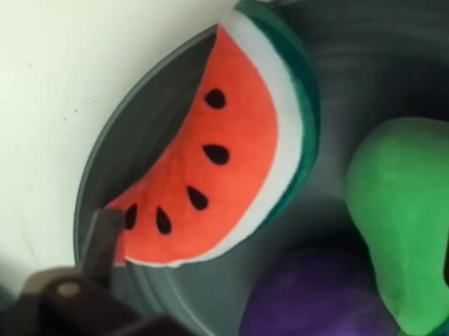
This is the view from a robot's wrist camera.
**Is the watermelon slice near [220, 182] narrow enough for gripper fingers that max out at 9 cm?
A) Yes B) No**
A

**Left or right: which way does the watermelon slice travel to reach the grey plate near [446, 56] in this shot?
A) right B) left**
A

**Considering only the image's vertical axis, to reach the grey plate near [446, 56], which way does the watermelon slice need to move?
A) down B) up**
B

